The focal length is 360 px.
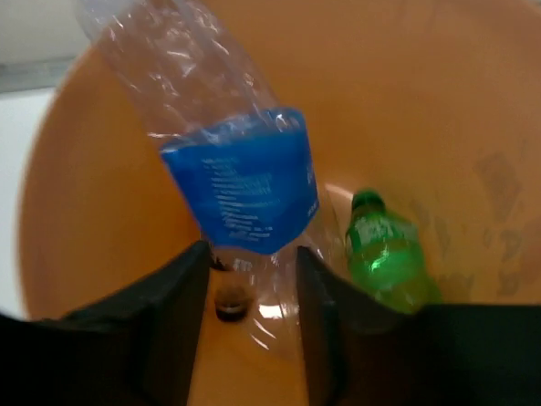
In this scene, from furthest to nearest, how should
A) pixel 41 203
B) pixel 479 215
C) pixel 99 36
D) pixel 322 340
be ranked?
pixel 479 215
pixel 99 36
pixel 41 203
pixel 322 340

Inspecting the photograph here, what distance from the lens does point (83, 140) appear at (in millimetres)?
168

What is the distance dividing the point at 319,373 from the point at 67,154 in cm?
14.5

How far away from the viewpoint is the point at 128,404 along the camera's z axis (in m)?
0.068

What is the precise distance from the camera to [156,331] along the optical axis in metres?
0.078

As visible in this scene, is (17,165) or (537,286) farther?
(17,165)

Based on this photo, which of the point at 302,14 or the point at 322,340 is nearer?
the point at 322,340

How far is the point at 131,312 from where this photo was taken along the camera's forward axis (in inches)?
2.93

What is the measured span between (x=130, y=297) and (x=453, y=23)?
0.616 feet

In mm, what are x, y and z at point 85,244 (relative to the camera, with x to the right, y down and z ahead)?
(-87, 20, 165)

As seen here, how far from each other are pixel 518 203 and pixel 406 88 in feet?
0.294

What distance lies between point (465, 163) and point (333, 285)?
0.492 ft

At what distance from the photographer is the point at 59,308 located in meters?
0.141

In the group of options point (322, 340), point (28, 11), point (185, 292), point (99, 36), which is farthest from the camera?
point (28, 11)

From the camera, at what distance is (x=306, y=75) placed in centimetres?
24.3

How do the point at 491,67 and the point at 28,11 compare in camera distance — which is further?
the point at 28,11

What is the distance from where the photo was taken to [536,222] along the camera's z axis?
0.163 meters

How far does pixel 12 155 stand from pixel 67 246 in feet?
1.240

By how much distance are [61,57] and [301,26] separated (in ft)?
1.396

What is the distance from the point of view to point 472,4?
0.539 feet

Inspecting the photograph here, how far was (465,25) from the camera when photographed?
0.172 m

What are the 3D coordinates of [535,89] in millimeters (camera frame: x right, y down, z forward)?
(116, -49, 157)

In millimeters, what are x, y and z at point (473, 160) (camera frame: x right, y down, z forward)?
(113, -24, 199)
